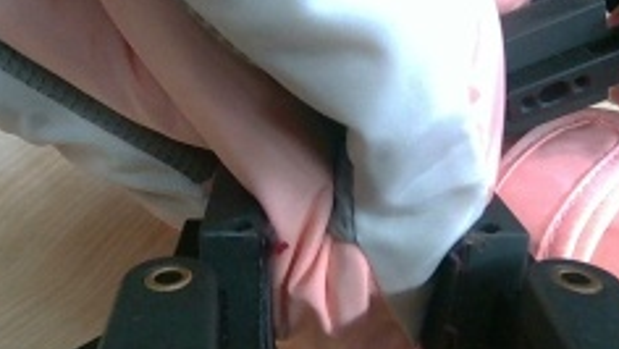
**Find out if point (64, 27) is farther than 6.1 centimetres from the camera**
Yep

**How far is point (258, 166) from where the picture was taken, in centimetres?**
8.0 centimetres

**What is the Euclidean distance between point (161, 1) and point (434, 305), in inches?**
2.2 inches

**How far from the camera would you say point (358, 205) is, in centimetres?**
8.0 centimetres

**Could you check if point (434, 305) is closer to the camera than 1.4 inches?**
Nope

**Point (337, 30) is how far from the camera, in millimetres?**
61 millimetres

